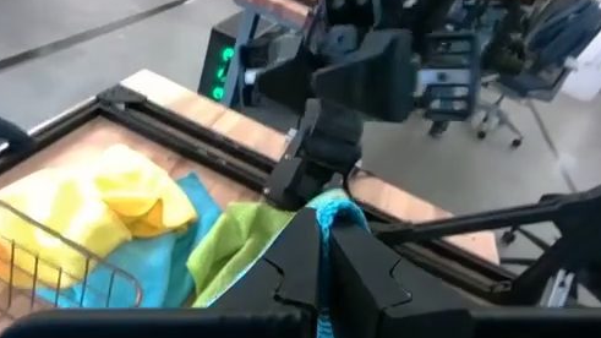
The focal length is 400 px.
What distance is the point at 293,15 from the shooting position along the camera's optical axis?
152.2 cm

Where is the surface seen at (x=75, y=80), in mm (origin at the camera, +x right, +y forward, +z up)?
(-1237, 2110, 487)

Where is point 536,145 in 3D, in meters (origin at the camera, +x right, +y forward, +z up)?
(2.137, 3.632, 0.218)

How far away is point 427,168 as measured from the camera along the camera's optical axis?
8.878 ft

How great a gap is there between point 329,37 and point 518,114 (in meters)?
4.441

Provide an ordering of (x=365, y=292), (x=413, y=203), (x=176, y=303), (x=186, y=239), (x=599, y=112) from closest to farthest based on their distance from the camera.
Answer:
(x=365, y=292) → (x=176, y=303) → (x=186, y=239) → (x=413, y=203) → (x=599, y=112)

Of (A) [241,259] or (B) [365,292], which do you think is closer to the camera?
(B) [365,292]

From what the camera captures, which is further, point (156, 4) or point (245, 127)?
point (156, 4)

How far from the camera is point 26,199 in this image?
0.424m

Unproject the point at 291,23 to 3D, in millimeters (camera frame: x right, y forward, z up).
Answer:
(-35, 1538, 569)

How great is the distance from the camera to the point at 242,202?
0.606 meters

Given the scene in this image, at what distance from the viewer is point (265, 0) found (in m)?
1.536

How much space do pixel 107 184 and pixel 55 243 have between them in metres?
0.092

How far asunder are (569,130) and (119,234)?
491.7cm

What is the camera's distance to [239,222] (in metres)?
0.532

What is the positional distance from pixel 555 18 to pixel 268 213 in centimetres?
319.0

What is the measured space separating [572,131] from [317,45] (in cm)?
486.7

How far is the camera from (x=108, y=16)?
278.4 centimetres

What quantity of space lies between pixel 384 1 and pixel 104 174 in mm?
380

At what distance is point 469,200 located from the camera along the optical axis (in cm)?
255.9

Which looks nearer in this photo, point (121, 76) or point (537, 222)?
point (537, 222)

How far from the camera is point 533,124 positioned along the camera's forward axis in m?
4.024

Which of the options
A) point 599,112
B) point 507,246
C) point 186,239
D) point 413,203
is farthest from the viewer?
point 599,112
